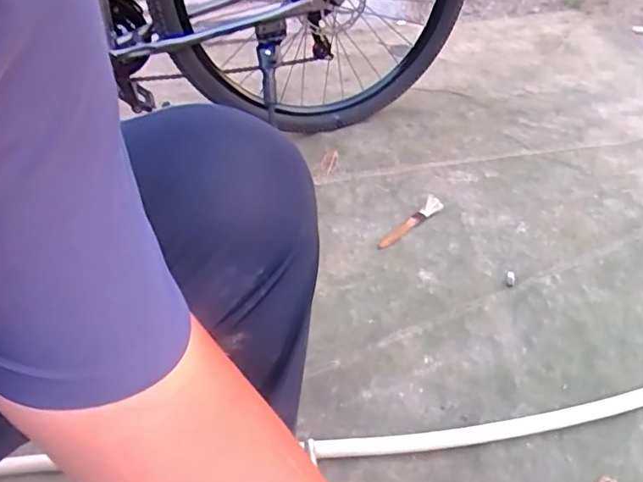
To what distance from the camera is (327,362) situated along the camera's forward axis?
77.4cm

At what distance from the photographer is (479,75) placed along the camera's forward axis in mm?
1405

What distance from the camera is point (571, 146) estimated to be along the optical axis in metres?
1.089

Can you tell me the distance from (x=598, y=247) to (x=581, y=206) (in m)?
0.118

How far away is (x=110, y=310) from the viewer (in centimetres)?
23.9

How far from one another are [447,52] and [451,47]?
0.024m

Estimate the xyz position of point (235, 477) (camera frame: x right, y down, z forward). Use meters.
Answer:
(-0.042, 0.118, 0.269)

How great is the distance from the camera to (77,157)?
199 millimetres

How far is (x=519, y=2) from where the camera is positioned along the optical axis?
5.804ft

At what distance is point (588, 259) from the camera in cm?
84.0

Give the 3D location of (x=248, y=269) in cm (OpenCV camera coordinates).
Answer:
(-4.4, 1.9, 34.8)

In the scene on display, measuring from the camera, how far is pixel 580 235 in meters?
0.886

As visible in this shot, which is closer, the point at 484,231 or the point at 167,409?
the point at 167,409

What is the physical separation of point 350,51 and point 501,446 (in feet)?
3.308

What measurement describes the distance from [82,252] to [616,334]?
2.355ft

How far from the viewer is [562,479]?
1.910 feet

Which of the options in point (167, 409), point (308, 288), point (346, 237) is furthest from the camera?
point (346, 237)

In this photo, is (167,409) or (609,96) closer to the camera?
(167,409)

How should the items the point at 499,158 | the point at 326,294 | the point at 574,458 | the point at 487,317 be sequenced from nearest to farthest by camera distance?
the point at 574,458
the point at 487,317
the point at 326,294
the point at 499,158

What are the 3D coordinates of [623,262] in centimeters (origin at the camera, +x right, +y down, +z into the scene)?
(48.9, 3.4, 82.6)

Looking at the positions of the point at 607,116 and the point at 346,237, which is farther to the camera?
the point at 607,116

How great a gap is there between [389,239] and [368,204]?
0.405ft

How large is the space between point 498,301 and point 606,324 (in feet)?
0.517
